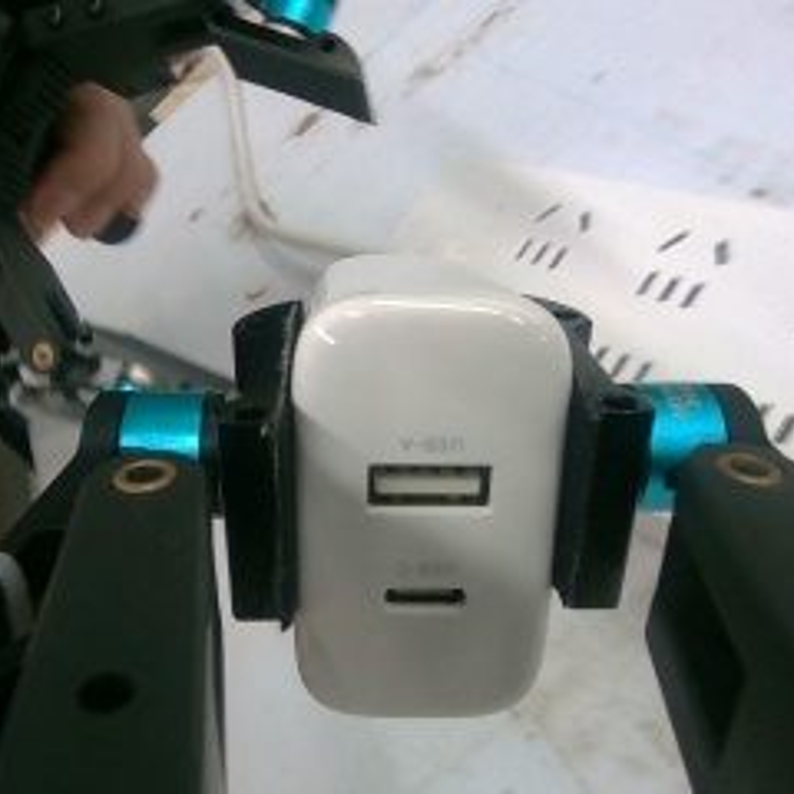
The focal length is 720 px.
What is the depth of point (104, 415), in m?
0.092
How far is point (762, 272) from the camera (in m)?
0.177
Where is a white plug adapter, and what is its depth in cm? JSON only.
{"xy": [431, 355], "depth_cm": 8.5}
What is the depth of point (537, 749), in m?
0.179
